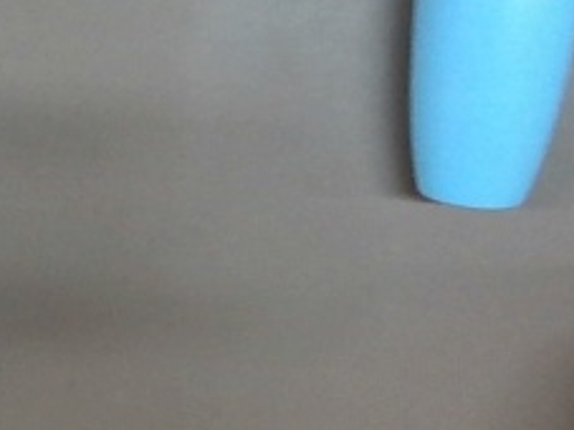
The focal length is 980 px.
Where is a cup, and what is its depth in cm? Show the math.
Position in the image: (494, 41)
Opposite edges: (410, 86), (559, 101)
Size in the image = sqrt((559 - 410)^2 + (101 - 86)^2) = 150 px
Physical size ≈ 6.9 cm
Distance from the camera = focal length * physical size / size in the image = 980 * 6.9 / 150 = 45.1 cm
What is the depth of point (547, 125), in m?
0.465
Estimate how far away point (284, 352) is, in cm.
54.5
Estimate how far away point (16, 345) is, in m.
0.546
